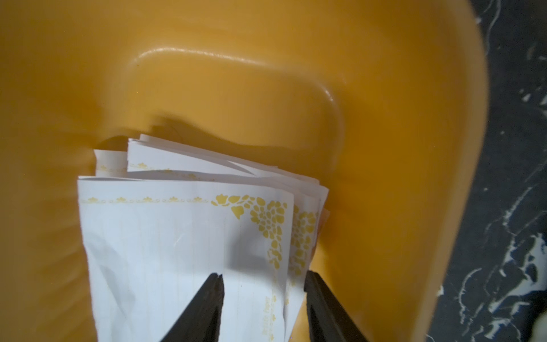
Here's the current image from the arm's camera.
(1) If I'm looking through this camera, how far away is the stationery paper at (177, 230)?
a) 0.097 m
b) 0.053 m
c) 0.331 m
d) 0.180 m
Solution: a
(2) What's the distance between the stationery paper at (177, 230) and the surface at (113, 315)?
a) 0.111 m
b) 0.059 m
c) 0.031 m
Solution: b
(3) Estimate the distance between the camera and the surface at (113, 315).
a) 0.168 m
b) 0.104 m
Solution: b
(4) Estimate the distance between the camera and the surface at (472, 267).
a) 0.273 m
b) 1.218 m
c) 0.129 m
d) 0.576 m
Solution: c
